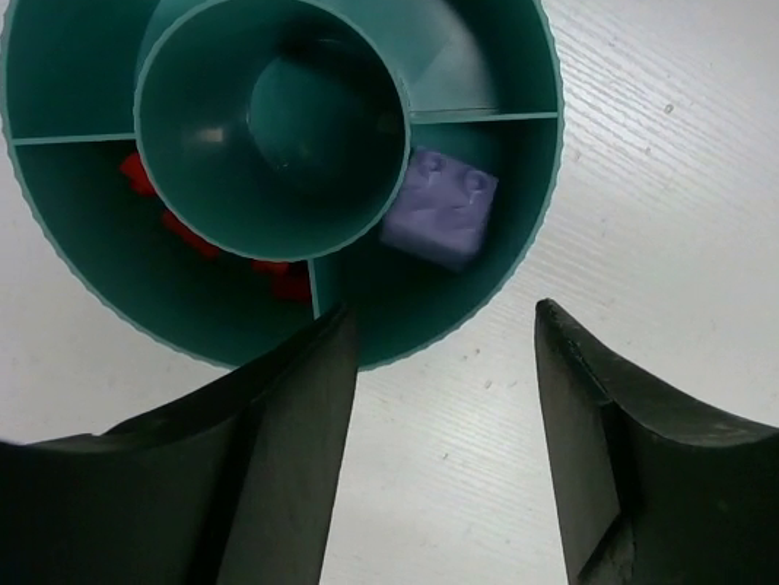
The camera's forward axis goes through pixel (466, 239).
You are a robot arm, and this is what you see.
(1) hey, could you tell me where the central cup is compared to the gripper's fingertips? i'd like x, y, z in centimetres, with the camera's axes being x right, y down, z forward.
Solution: (-6.9, -6.2, 7.1)
